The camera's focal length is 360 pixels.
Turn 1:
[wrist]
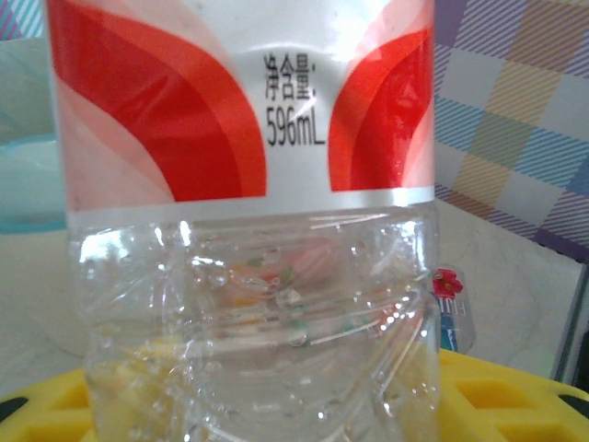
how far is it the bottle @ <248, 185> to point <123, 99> 1.4 inches
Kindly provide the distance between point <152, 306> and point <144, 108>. 1.9 inches
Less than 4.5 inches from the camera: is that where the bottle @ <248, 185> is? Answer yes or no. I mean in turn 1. Yes
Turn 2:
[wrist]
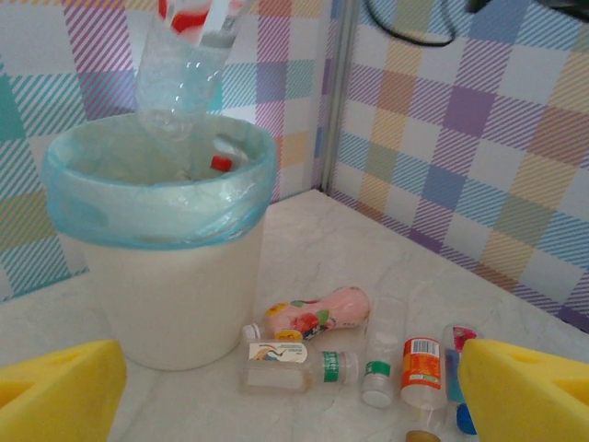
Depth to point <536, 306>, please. 29.7 inches
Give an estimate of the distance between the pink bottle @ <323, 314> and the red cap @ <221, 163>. 11.0 inches
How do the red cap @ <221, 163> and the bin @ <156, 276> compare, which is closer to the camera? The bin
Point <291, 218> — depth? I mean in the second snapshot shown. 35.0 inches
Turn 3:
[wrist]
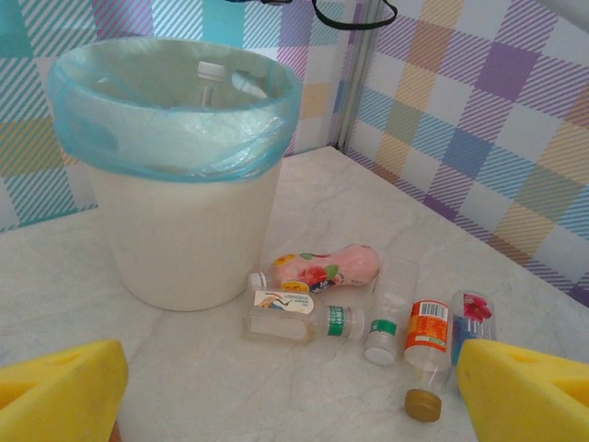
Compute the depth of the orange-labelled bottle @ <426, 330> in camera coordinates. 18.4 inches
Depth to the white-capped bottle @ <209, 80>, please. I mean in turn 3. 20.8 inches
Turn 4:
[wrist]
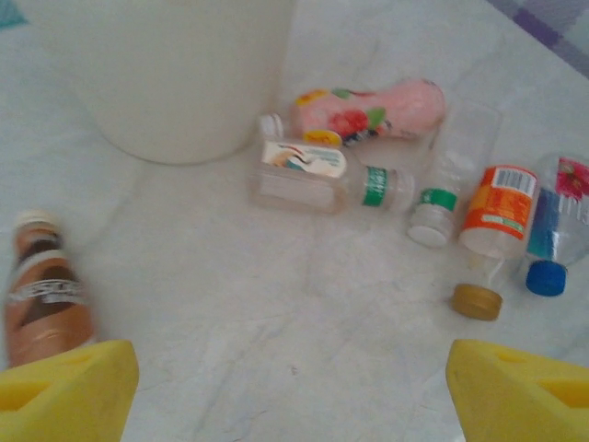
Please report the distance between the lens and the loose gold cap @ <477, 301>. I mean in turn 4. 12.3 inches
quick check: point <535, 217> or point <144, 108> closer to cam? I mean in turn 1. Point <144, 108>
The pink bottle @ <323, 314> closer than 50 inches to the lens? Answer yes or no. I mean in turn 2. Yes
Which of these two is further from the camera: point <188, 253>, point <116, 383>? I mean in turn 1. Point <188, 253>
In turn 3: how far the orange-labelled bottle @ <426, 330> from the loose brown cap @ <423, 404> 3.7 inches
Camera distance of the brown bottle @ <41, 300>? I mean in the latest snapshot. 10.1 inches
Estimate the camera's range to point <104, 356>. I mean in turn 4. 3.1 inches
